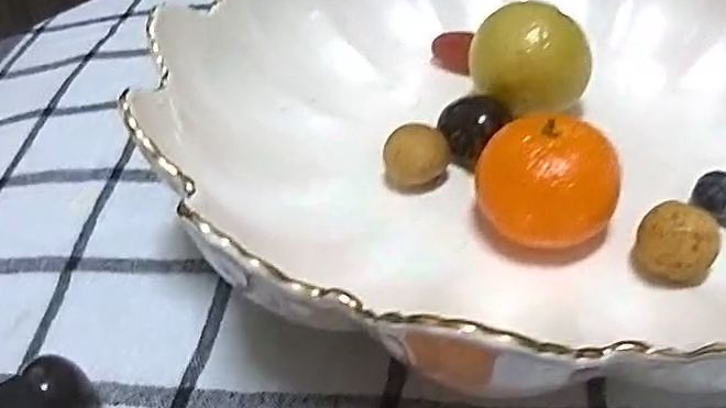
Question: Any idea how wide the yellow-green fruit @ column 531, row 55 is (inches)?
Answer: 1.8 in.

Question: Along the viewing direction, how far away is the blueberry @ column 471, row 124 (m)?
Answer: 0.235 m.

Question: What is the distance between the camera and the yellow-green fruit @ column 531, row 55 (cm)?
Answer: 23.7 cm.

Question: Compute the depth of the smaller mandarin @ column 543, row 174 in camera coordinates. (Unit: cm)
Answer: 19.9 cm.

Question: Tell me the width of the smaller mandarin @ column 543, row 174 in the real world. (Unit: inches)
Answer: 1.8 in.

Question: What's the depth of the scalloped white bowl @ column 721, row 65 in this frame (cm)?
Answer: 28.0 cm.

